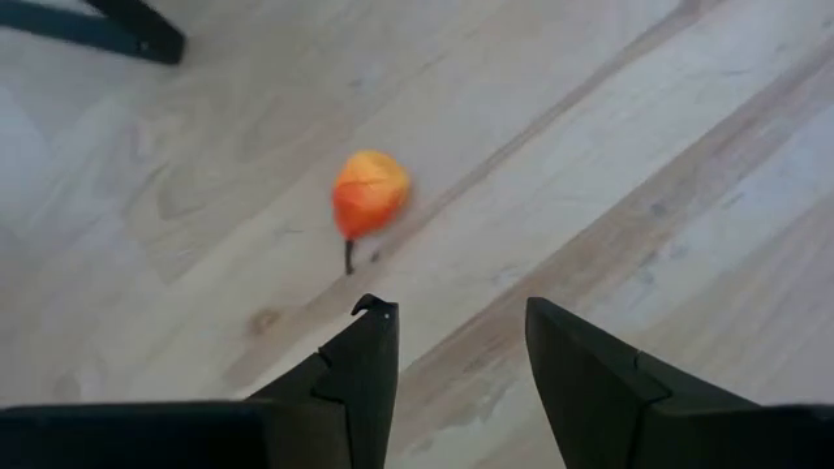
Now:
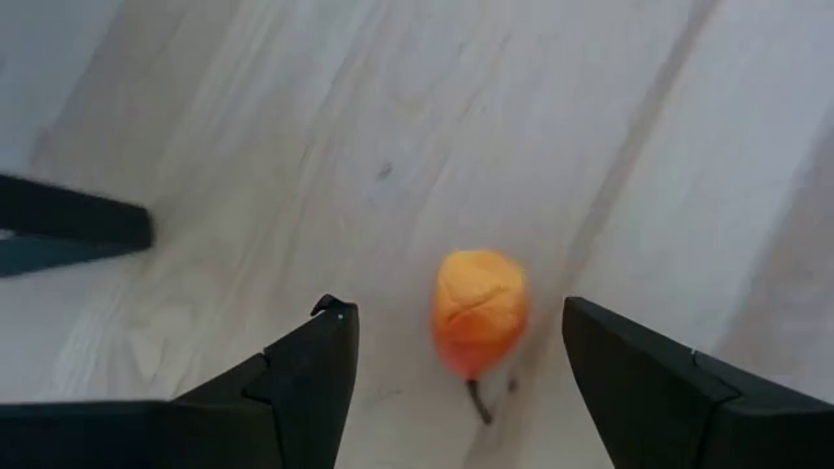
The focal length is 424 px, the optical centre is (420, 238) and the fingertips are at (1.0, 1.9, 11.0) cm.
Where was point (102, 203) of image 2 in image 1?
[158, 19]
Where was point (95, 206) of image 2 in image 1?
[151, 17]
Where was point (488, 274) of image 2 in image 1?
[381, 170]
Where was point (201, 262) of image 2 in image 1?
[206, 92]
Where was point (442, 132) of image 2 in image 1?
[405, 73]
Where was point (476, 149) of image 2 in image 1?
[422, 94]
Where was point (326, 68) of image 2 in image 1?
out of view
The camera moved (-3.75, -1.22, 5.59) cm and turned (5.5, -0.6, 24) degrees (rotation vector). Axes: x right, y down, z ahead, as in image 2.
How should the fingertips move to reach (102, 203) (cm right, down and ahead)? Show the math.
Same point in image 1: (158, 19)
Lens distortion: small, but the parallax is too slight for a reliable depth
Depth by eye ~ 13.0 cm
Right of the camera ~ -9.9 cm
Down from the camera ~ -1.1 cm
From the fingertips = (right, down, depth) - fingertips = (-9.9, -1.1, 13.0) - (1.0, 1.9, 11.0) = (-10.9, -3.0, 2.0) cm
Between the fingers? no
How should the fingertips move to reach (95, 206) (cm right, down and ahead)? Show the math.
Same point in image 1: (151, 17)
Lens distortion: small
Without the rotation = (151, 17) rotated by (-5.5, 0.6, -24) degrees = (109, 187)
Parallax in y = 187 - 206 = -19 px
Pixels from centre = 187 - 238 = -51 px
Depth = (focal length * move down - pixels from centre * move ahead) / parallax = (424 * (-1.22) - (-51) * 5.59) / (-19) = (-517.28 - (-285.09)) / (-19) = -232.19 / (-19) = 12.2 cm
Right of the camera ~ -9.5 cm
Down from the camera ~ -0.9 cm
From the fingertips = (right, down, depth) - fingertips = (-9.5, -0.9, 12.2) - (1.0, 1.9, 11.0) = (-10.5, -2.8, 1.2) cm
Between the fingers? no
